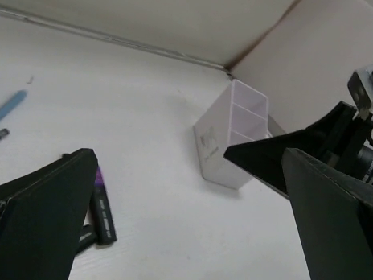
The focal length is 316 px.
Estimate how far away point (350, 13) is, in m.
0.840
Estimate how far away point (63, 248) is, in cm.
11.6
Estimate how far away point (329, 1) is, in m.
0.875
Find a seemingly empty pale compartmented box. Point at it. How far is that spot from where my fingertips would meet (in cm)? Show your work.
Where the fingertips would meet: pixel (188, 154), depth: about 14.9 cm
Seemingly empty pale compartmented box: pixel (232, 134), depth: about 56.3 cm
Forward = object depth - fingertip depth = 56.3 - 14.9 = 41.4 cm
Right of the fingertips: about 6.3 cm
Down from the fingertips: about 0.8 cm
Distance = sqrt(forward^2 + right^2 + down^2) = sqrt(41.4^2 + 6.3^2 + 0.8^2) = 41.9 cm
